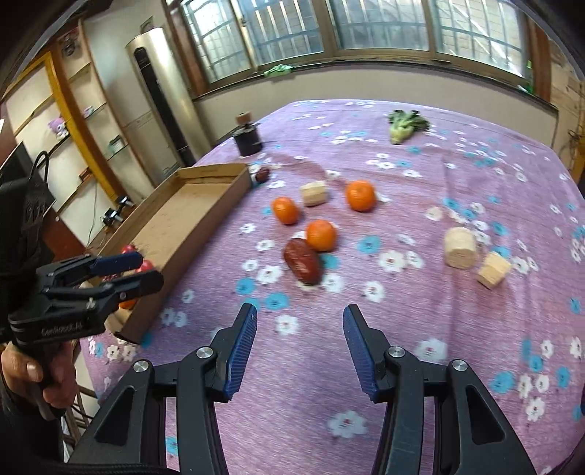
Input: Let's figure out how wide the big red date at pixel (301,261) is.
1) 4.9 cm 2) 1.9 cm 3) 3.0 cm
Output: 3) 3.0 cm
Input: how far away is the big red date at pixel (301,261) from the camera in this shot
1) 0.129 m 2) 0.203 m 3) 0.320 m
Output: 2) 0.203 m
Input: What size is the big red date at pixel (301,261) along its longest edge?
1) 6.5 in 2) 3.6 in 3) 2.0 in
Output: 3) 2.0 in
